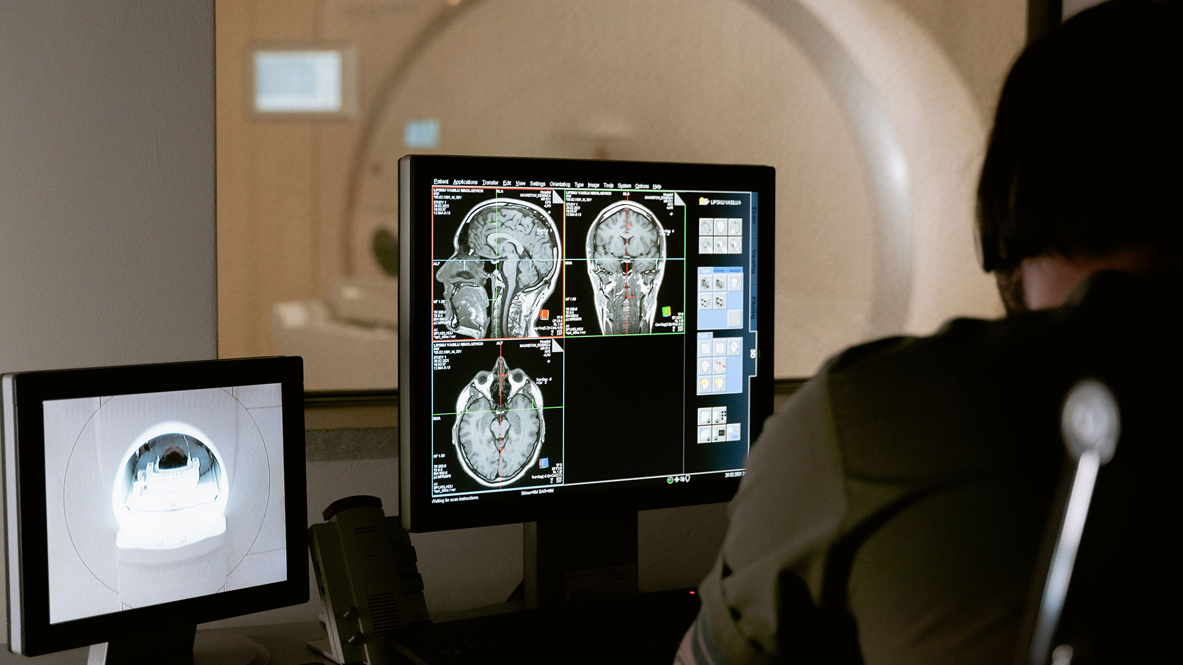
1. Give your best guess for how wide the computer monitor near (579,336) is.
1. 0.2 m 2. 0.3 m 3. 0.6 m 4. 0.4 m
4. 0.4 m
